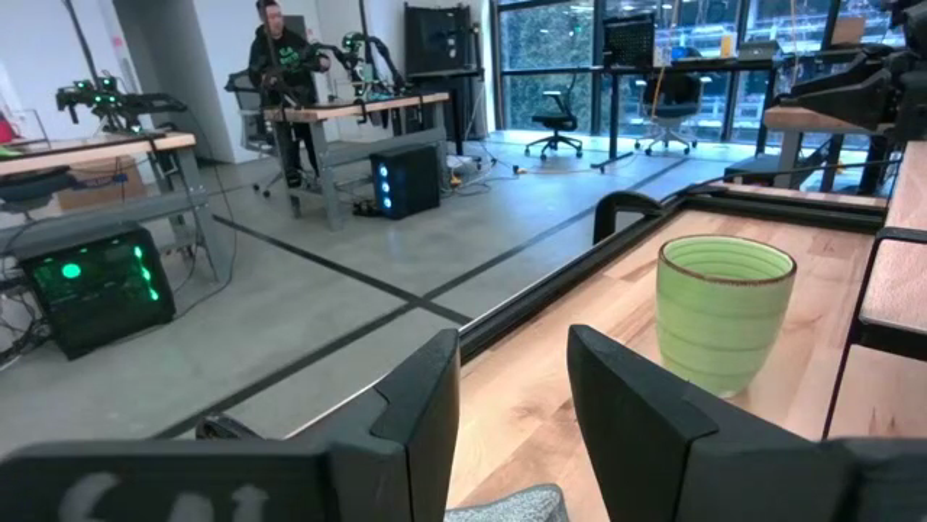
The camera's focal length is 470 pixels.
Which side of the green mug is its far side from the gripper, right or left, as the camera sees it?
right
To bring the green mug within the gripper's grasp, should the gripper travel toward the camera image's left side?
no
